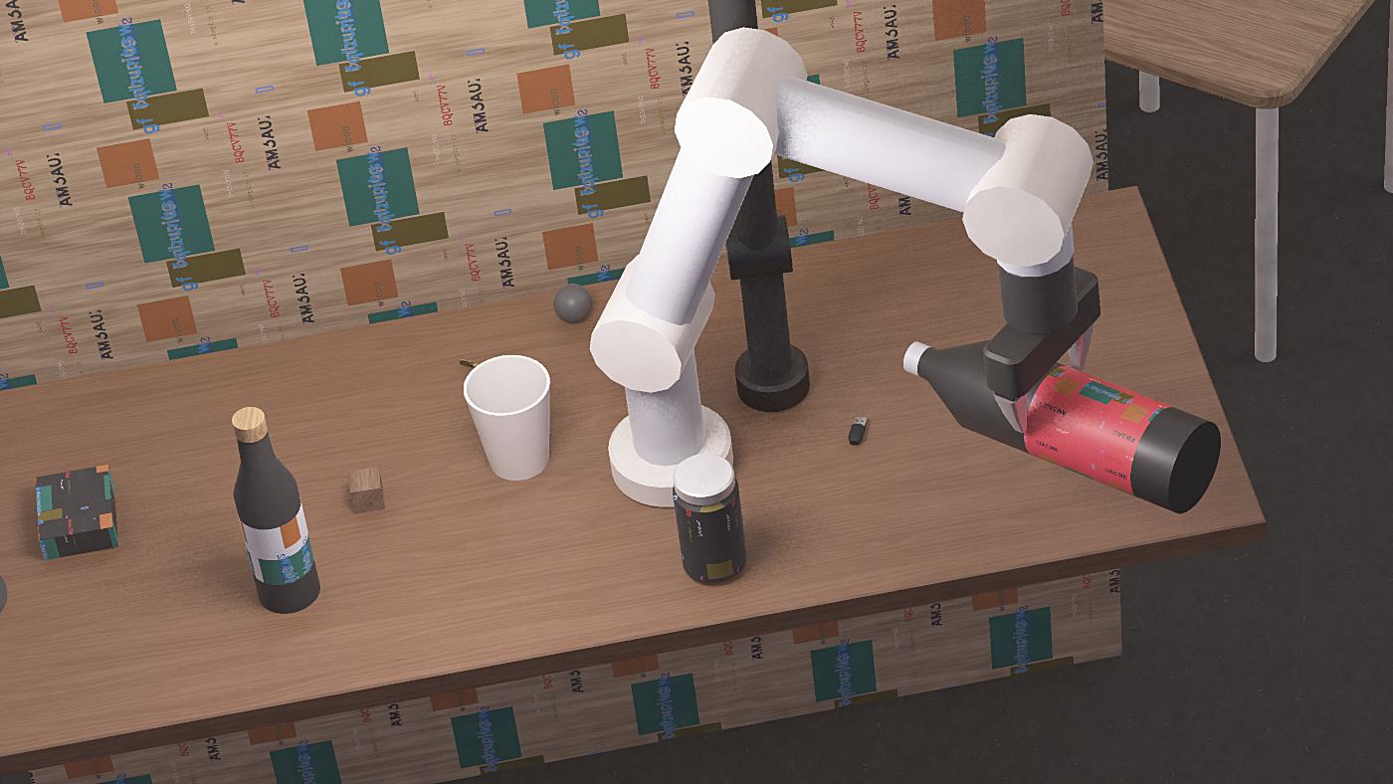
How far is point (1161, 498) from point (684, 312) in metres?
0.479

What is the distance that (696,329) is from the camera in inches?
146.67

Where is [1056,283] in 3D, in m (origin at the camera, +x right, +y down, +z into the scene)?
(0.318, -0.096, 3.509)

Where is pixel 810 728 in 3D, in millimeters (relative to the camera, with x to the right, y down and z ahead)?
(139, 410, 4839)

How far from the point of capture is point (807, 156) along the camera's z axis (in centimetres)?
348.5

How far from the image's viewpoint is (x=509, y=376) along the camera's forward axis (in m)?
3.876

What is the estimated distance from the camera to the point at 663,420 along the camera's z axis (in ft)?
12.419

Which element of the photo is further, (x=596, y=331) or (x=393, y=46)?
(x=393, y=46)

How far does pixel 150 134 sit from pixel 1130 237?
3.319ft

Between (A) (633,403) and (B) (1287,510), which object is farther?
(B) (1287,510)

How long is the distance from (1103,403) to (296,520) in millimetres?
761

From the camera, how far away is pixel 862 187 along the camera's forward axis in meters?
4.297

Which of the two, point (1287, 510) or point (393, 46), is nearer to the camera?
point (393, 46)

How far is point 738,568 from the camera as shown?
3.751 meters

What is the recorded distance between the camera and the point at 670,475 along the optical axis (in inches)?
150.32

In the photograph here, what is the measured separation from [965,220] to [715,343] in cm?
58.9

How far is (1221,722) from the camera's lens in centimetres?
478.5

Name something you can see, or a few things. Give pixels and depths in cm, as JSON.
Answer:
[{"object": "box", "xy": [76, 512], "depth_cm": 386.5}, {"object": "cube", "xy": [366, 490], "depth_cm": 385.0}]
